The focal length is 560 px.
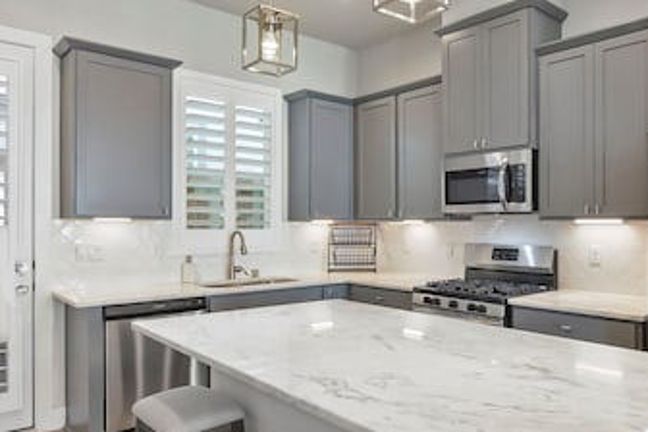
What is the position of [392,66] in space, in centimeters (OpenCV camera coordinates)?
(66, -138, 516)

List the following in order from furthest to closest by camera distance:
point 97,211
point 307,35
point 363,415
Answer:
point 307,35
point 97,211
point 363,415

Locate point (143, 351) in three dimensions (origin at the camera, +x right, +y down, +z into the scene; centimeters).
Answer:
(-108, 84, 360)

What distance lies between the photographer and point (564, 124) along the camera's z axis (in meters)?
3.33

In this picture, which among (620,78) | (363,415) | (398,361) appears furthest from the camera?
(620,78)

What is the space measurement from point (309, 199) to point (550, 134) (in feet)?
7.11

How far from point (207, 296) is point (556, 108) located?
2556 mm

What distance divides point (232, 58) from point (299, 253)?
5.70ft

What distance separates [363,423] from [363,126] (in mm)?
4014

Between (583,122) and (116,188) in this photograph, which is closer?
(583,122)

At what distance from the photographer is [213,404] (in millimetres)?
2194

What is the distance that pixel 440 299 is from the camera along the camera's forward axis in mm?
3732

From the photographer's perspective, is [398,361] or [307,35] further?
[307,35]

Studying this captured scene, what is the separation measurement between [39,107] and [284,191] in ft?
6.25

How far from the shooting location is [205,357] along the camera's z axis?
1853mm

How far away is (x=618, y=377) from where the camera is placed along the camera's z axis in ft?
4.76

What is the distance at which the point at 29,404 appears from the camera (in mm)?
3819

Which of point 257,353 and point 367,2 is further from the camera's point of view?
point 367,2

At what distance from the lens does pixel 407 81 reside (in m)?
4.92

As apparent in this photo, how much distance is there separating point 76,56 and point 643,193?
350cm

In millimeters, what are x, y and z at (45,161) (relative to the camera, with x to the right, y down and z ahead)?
(-1735, -346, 3842)

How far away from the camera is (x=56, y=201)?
3.92 meters

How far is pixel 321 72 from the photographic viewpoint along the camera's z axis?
5315 mm
